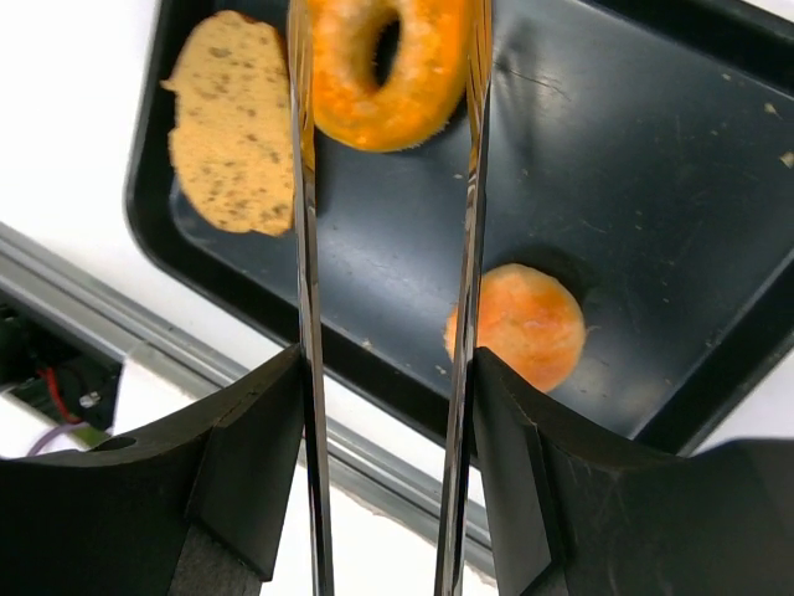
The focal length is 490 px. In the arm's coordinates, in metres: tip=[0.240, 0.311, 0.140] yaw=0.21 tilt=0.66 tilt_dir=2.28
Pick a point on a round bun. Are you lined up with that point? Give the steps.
Round bun: at (530, 323)
Going straight down, the gripper lands at: (478, 266)
Error right in the picture ≈ 0.033 m
Error up in the picture ≈ -0.015 m
Picture right, in the arm's axes = (cos(yaw), sin(yaw)) = (cos(0.21), sin(0.21)) = (0.978, 0.208)
Picture up, in the arm's axes = (-sin(yaw), cos(yaw)) = (-0.208, 0.978)
Move = error right × picture right + error up × picture up = 0.033 × (0.978, 0.208) + (-0.015) × (-0.208, 0.978) = (0.035, -0.008) m
Target = tip + move = (0.240, 0.311) + (0.035, -0.008) = (0.275, 0.303) m
Distance to move = √(0.035² + (-0.008)²) = 0.036 m
Lined up (within 0.02 m)? 0.036 ≥ 0.02, so no
